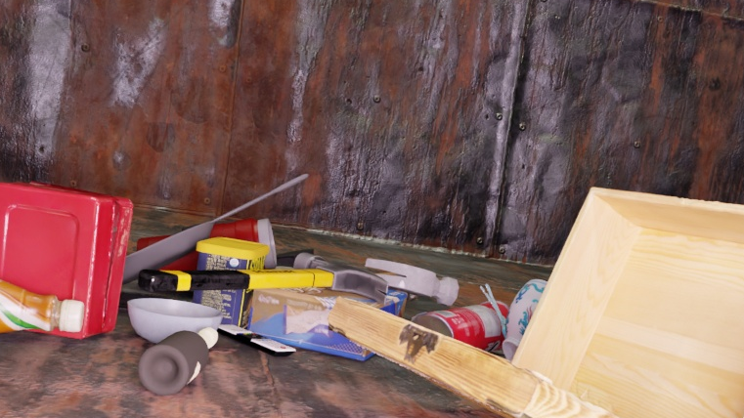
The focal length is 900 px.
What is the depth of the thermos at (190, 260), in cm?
136.7
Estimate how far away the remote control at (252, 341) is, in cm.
105.5
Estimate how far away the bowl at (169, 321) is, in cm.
100.3
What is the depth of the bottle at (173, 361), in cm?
86.4
